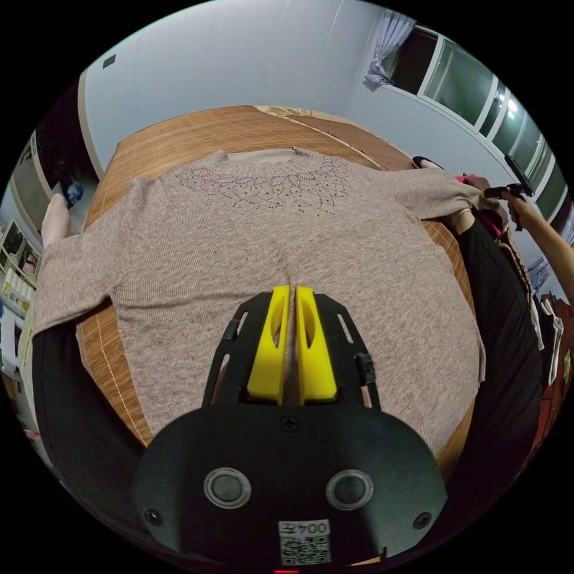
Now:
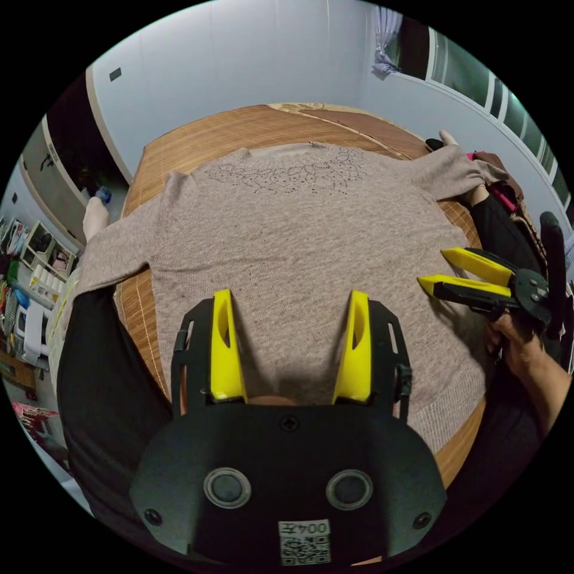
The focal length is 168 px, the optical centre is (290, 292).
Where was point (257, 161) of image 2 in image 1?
[235, 166]
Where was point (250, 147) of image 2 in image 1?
[228, 150]
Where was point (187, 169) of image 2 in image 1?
[157, 173]
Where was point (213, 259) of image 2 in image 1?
[191, 293]
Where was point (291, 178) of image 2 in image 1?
[274, 190]
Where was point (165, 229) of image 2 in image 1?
[128, 250]
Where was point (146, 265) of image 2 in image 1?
[108, 298]
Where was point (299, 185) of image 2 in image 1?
[283, 199]
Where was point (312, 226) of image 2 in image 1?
[302, 252]
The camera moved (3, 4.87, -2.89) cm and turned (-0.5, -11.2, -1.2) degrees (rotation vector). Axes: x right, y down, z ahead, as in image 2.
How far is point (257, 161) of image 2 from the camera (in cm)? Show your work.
In image 1: (235, 166)
Lens distortion: too large to triangulate
Estimated depth ≈ 36.4 cm
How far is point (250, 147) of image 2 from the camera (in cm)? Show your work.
In image 1: (228, 150)
Lens distortion: too large to triangulate
Estimated depth ≈ 41.6 cm
